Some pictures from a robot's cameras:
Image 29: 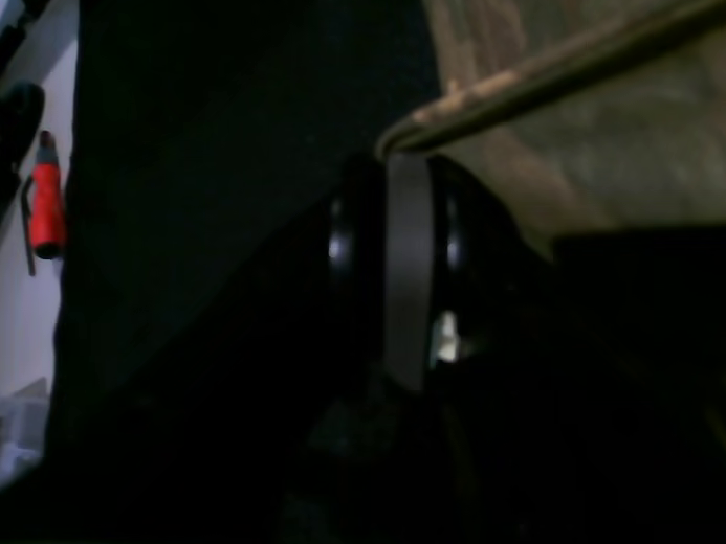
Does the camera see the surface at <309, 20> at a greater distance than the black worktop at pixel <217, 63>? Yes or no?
No

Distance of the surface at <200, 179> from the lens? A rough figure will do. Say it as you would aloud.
Ten inches

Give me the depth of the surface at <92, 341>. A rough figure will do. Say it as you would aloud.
Twelve inches

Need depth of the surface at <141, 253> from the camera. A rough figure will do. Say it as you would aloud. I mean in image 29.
Twelve inches

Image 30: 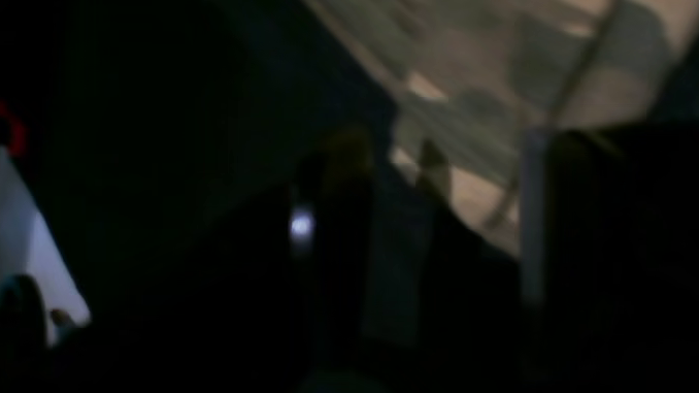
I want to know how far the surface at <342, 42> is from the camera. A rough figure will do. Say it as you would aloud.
Seven inches

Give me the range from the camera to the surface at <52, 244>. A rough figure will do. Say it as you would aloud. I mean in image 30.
Eighteen inches

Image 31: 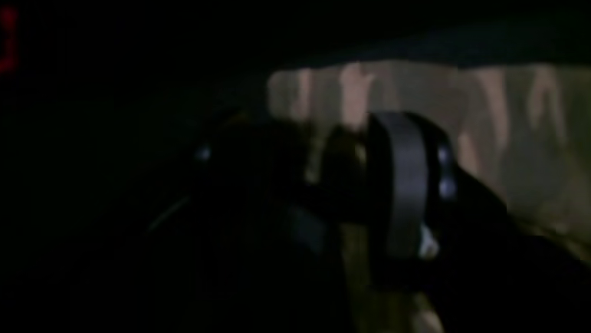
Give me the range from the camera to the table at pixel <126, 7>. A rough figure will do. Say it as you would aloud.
Eleven inches

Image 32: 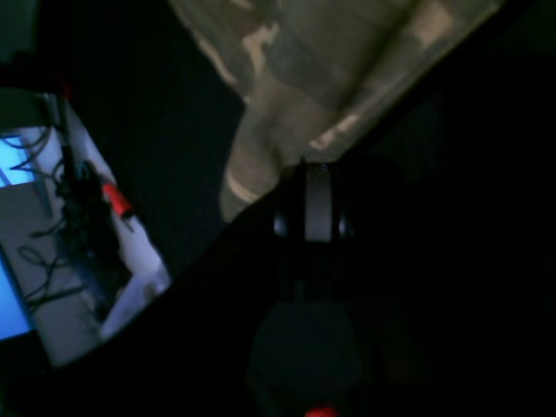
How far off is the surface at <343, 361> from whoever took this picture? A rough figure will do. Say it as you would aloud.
Six inches

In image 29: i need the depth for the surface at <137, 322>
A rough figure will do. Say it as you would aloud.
Eleven inches

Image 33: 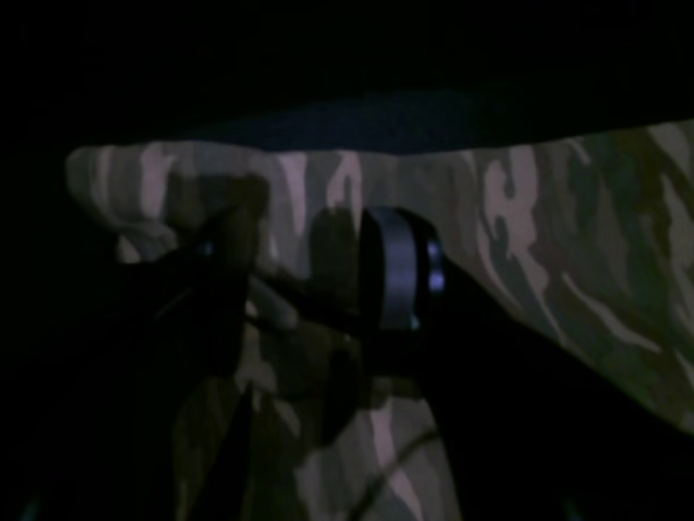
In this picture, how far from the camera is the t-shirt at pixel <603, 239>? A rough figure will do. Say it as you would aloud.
Seven inches

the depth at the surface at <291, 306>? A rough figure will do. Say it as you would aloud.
Six inches

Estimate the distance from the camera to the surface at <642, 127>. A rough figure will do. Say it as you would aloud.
Seven inches

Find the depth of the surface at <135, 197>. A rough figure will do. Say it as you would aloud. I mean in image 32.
Sixteen inches

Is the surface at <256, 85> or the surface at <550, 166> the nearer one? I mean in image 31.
The surface at <550, 166>

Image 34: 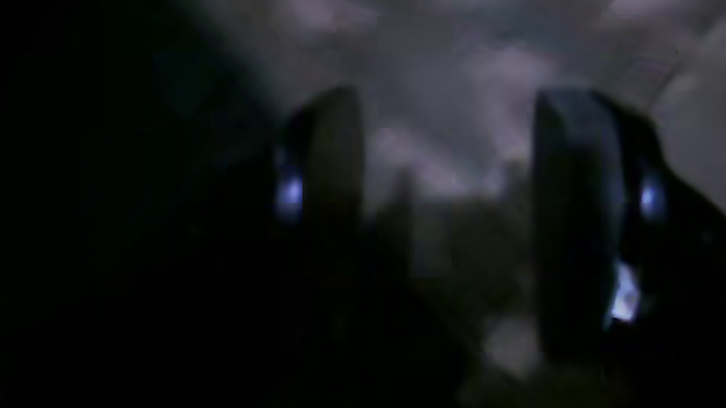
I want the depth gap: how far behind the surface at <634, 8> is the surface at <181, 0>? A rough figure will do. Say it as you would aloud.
Five inches

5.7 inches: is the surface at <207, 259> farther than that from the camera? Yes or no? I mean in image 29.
Yes

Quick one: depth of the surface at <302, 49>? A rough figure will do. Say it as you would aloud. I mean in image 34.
Eleven inches

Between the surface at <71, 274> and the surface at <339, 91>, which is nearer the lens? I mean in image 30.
The surface at <339, 91>

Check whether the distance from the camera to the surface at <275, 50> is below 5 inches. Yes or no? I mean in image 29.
No

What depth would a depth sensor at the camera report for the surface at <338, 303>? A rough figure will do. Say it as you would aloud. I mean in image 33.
Six inches

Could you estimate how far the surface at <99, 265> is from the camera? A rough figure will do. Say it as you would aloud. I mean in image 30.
Fifteen inches

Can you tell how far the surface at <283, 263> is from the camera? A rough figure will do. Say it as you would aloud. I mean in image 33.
Six inches

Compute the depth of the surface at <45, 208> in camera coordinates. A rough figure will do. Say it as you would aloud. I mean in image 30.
Seventeen inches

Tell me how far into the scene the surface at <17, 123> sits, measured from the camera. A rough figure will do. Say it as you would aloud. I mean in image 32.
Twenty-seven inches

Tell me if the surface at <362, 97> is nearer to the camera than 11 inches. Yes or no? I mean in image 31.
Yes

